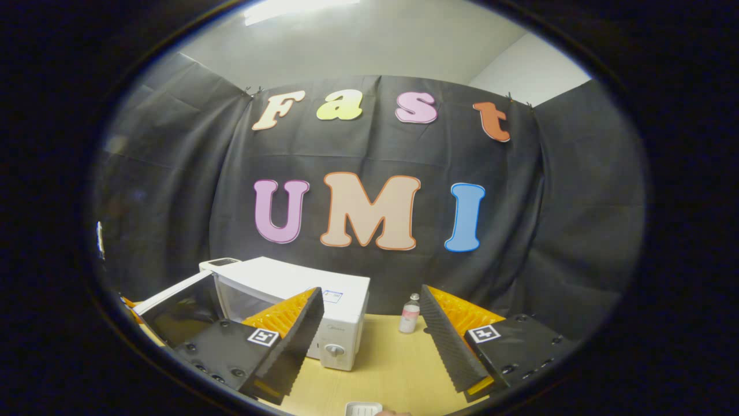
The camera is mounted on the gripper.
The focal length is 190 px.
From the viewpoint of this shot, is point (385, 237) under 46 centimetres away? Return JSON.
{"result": false}

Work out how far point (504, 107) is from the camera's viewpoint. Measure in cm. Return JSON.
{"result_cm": 60.8}

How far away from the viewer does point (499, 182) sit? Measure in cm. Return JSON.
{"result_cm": 62.3}

